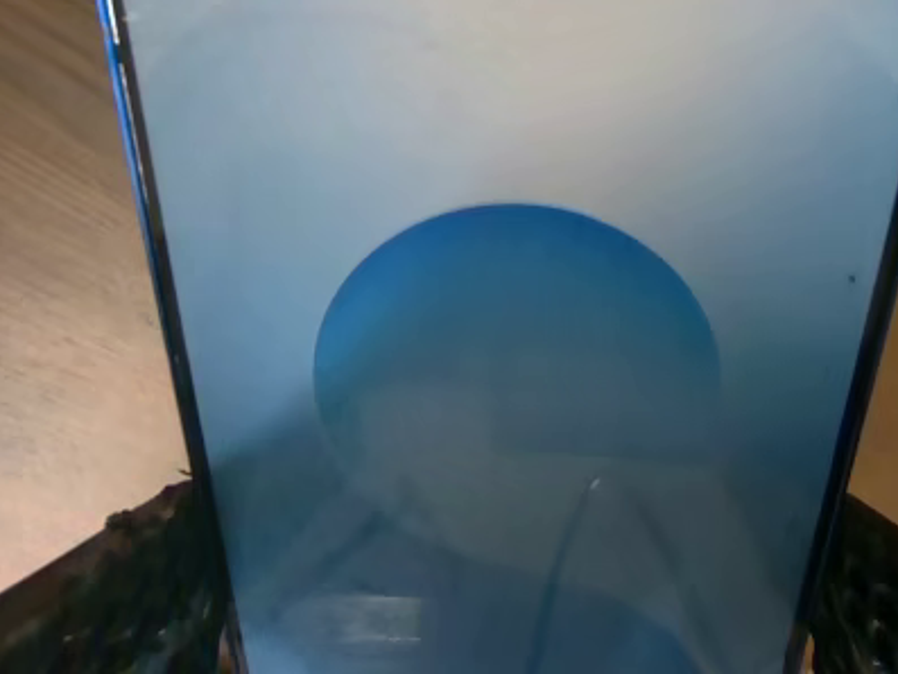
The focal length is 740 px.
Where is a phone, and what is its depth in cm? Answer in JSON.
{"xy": [532, 111], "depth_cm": 6.7}
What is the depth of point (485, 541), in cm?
8.6
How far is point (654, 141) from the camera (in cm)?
6.8
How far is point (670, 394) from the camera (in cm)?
7.8
